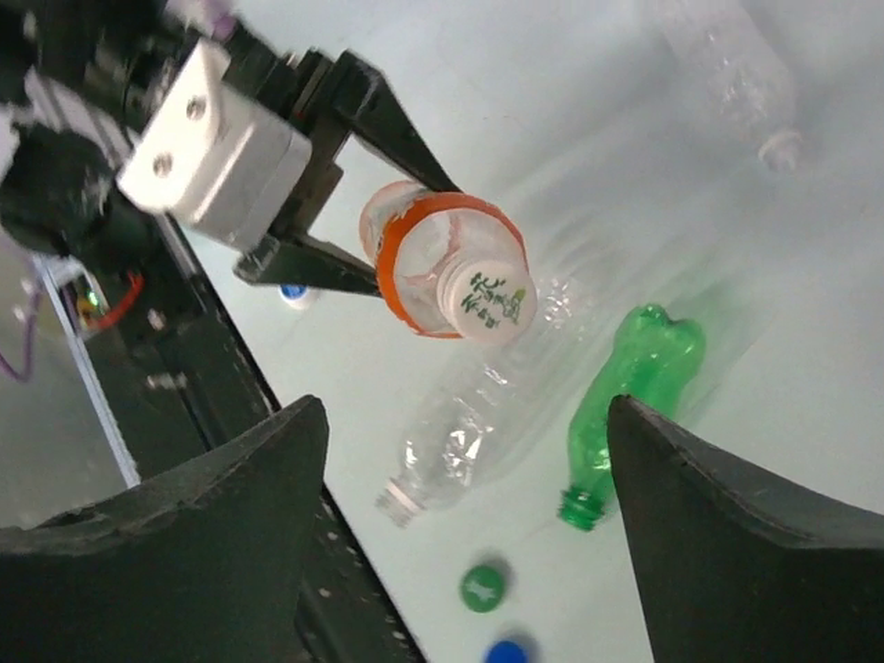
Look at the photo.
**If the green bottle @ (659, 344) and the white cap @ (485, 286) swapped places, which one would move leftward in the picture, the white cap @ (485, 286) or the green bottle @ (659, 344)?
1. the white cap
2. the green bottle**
2

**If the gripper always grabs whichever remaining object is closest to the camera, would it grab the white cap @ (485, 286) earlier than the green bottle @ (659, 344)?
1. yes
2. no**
1

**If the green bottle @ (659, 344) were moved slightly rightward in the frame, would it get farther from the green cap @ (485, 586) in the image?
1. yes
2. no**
1

